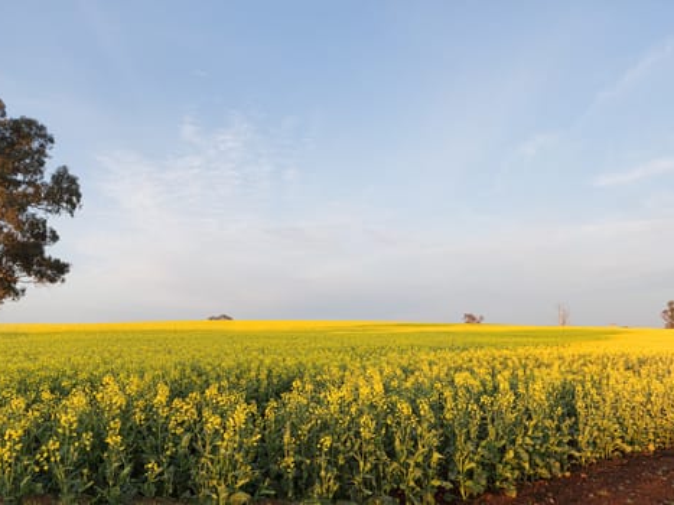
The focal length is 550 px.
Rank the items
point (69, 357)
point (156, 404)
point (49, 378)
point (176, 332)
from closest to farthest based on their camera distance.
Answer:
point (156, 404) → point (49, 378) → point (69, 357) → point (176, 332)

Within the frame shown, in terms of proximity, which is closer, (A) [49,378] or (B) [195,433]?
(B) [195,433]

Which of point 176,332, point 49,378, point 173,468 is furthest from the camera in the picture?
point 176,332

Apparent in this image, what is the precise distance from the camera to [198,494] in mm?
5533

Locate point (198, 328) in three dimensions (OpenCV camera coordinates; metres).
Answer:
(-12.02, 6.58, 47.09)

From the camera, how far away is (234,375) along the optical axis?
420 inches

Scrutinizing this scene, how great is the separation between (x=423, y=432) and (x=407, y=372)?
6.10 meters

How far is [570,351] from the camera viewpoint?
18835mm

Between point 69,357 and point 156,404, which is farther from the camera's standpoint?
point 69,357

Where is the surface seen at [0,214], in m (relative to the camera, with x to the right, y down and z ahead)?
(-22.06, -2.48, 35.20)

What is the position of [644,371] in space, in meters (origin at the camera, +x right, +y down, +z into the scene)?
(7.49, 2.92, 13.74)

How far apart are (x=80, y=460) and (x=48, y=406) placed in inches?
62.8

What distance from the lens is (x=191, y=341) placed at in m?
22.8

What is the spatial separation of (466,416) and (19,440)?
18.6 feet

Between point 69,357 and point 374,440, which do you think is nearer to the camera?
point 374,440

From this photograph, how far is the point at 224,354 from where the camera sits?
15362mm

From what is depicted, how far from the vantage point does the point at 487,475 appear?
690cm

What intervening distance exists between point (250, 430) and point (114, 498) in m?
1.73

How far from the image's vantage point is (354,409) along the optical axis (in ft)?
21.6

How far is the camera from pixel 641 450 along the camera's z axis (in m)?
9.48

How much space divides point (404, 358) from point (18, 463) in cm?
1006

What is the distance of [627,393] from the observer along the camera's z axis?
32.1ft

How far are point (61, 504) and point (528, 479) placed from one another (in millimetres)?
5884
